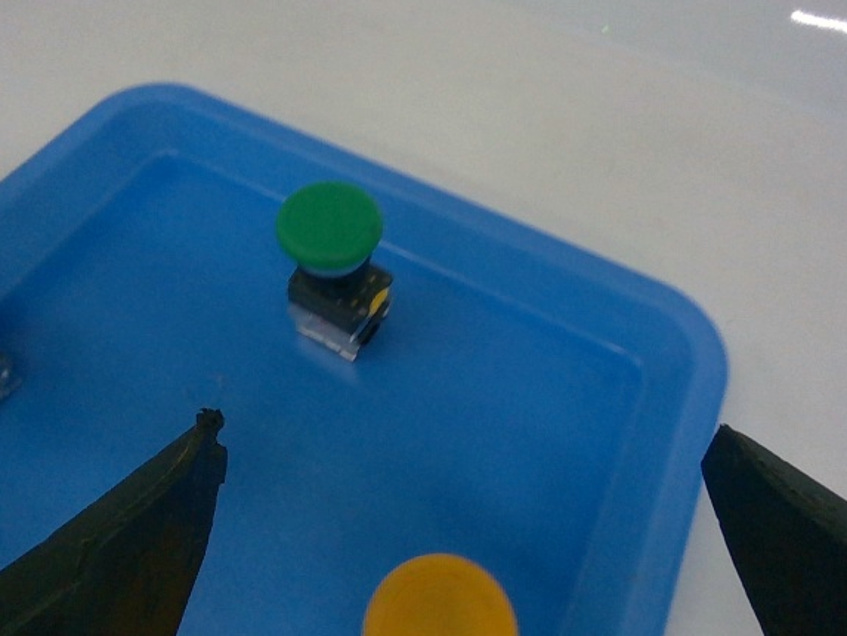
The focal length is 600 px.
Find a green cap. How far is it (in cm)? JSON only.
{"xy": [327, 224], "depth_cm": 21.5}
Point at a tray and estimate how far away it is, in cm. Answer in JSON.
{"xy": [521, 386], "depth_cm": 26.6}
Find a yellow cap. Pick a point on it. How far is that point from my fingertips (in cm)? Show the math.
Where the fingertips would meet: pixel (461, 441), depth ≈ 10.1 cm
Yellow cap: pixel (441, 608), depth ≈ 14.9 cm
Forward = object depth − fingertip depth = 14.9 − 10.1 = 4.8 cm
Right of the fingertips ≈ -0.1 cm
Down from the fingertips ≈ 5.3 cm
Straight-line distance = √(forward² + right² + down²) = √(4.8² + (-0.1)² + 5.3²) = 7.2 cm
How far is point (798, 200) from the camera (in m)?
0.335
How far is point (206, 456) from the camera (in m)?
0.091
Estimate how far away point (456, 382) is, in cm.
26.6
